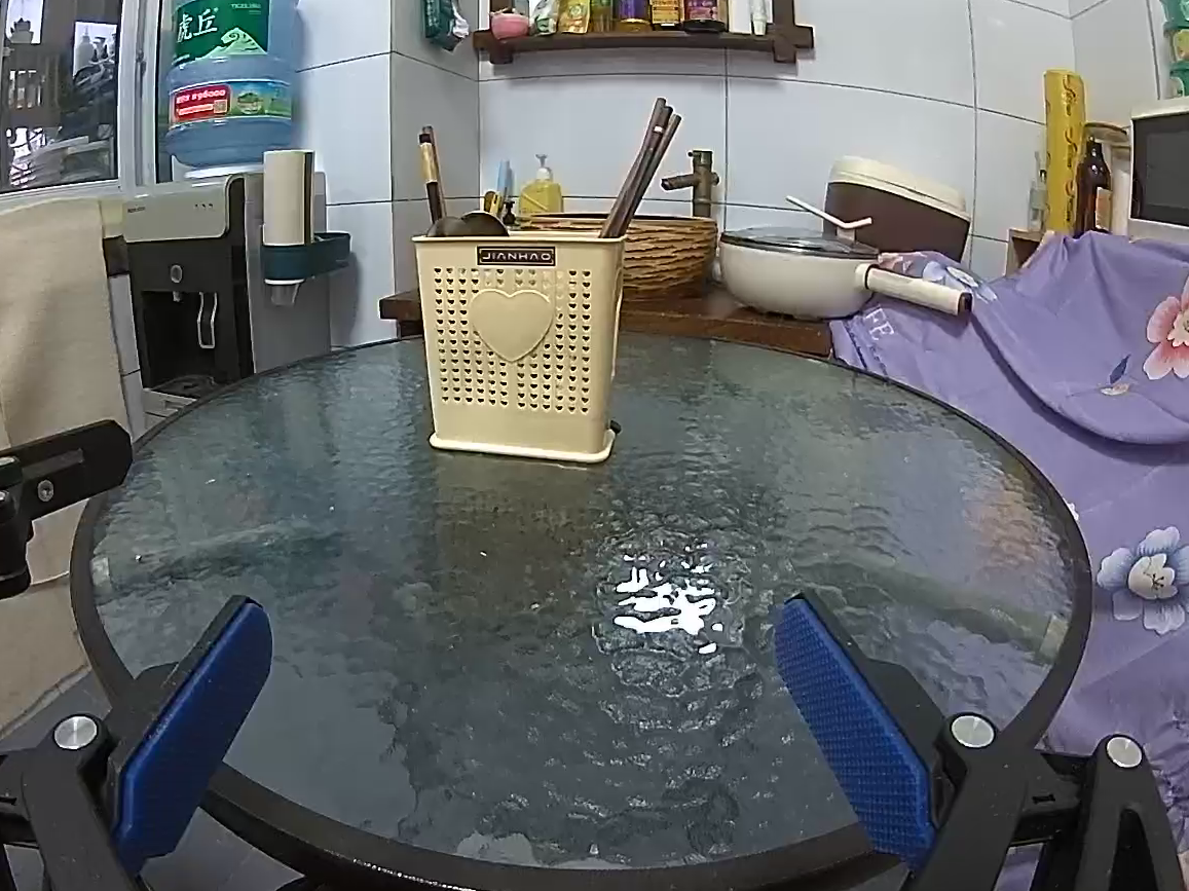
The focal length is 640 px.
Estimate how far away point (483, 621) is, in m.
0.286
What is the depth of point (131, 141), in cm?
106.0
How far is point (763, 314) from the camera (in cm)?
98.3
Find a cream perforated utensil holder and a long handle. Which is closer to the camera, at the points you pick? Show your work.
Cream perforated utensil holder: pixel (523, 310), depth ≈ 41.8 cm
Long handle: pixel (952, 301), depth ≈ 73.8 cm
Depths: 41.8 < 73.8
Closer: cream perforated utensil holder
